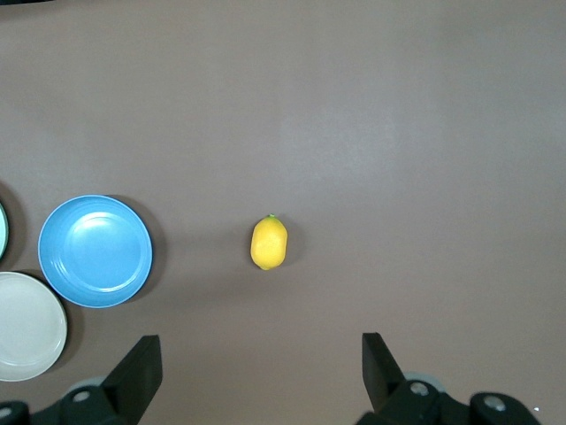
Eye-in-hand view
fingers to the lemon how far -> ~38.6 centimeters
